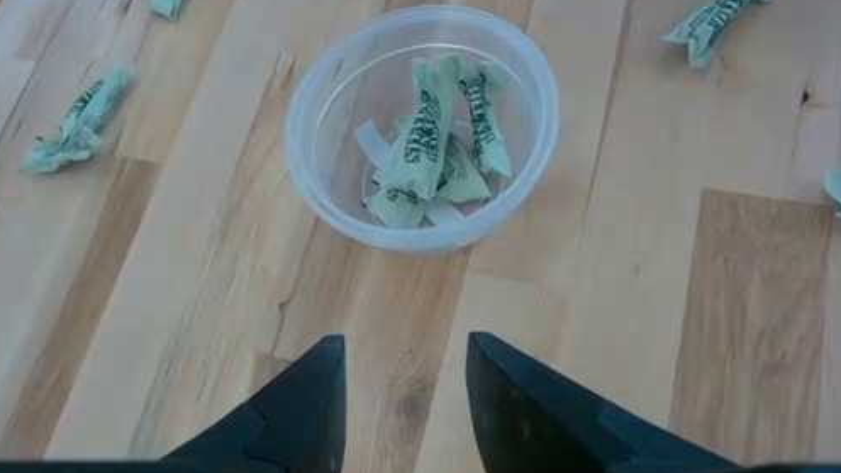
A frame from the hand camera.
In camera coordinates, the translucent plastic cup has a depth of 25 centimetres.
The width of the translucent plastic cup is 11 centimetres.
